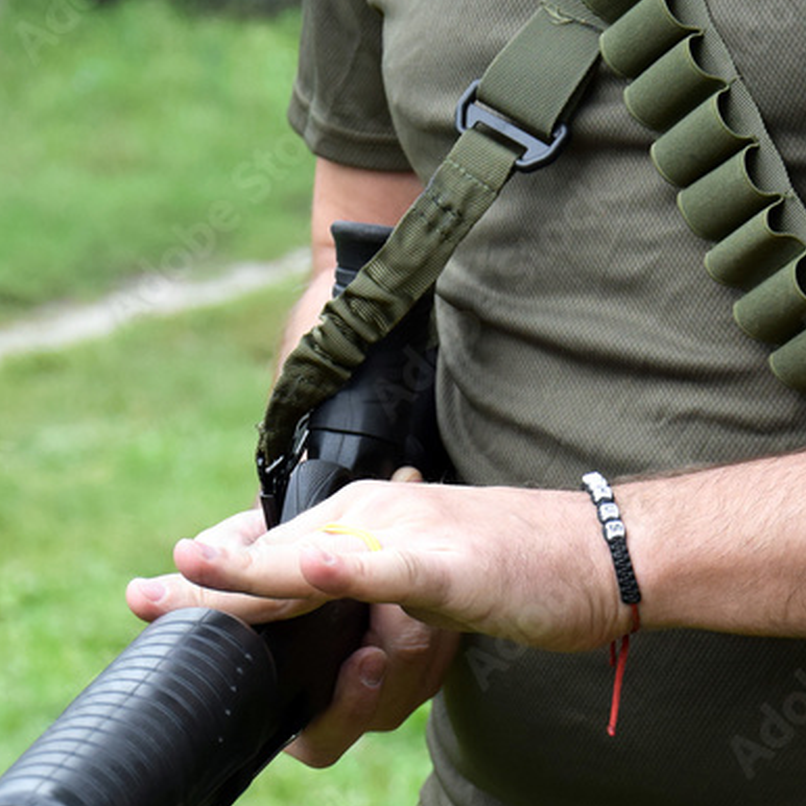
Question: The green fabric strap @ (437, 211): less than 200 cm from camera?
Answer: Yes

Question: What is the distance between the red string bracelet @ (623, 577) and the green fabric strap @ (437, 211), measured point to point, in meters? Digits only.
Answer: 0.243

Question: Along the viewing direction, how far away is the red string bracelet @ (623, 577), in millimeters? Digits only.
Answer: 1450

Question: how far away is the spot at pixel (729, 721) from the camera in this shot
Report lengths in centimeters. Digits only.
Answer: 156.8

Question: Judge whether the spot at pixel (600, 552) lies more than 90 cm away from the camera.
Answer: Yes

